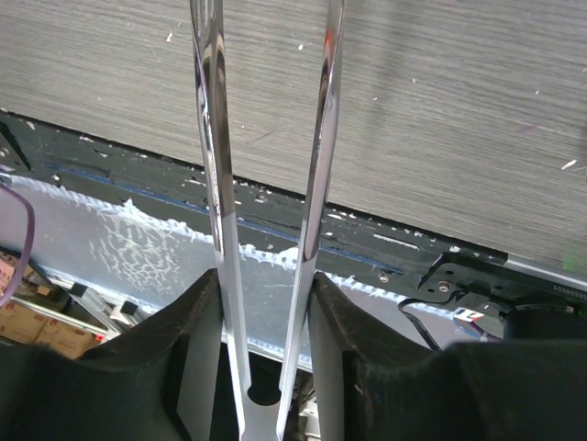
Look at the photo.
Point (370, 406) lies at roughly 2 inches from the camera.
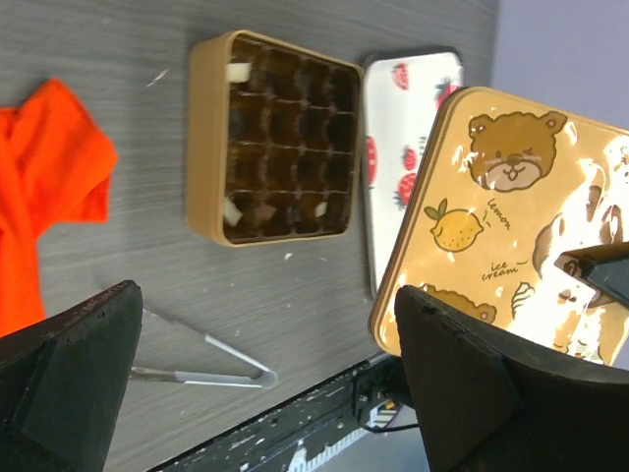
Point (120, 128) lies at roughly 13 inches from the camera.
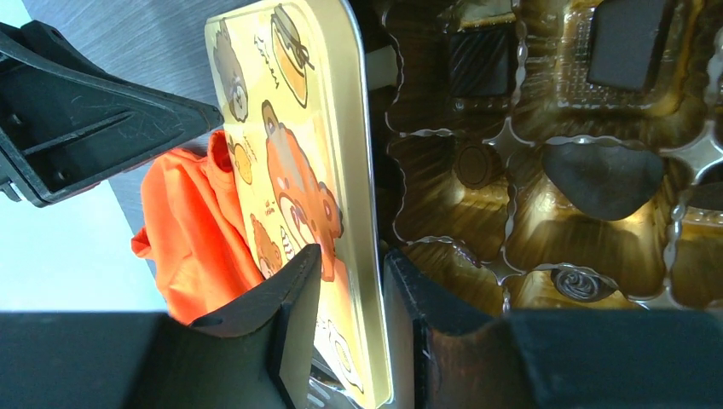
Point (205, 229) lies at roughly 12 inches from the camera.
